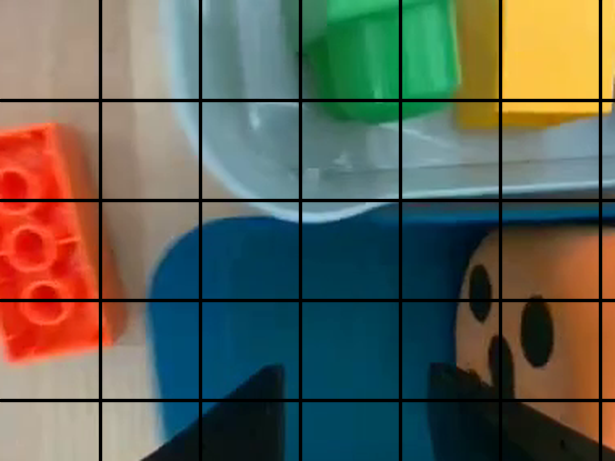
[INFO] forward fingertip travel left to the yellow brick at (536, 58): 0.05 m.
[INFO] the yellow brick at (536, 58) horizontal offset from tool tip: Right 0.05 m.
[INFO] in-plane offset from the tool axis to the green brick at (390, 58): Right 0.01 m, then up 0.06 m.
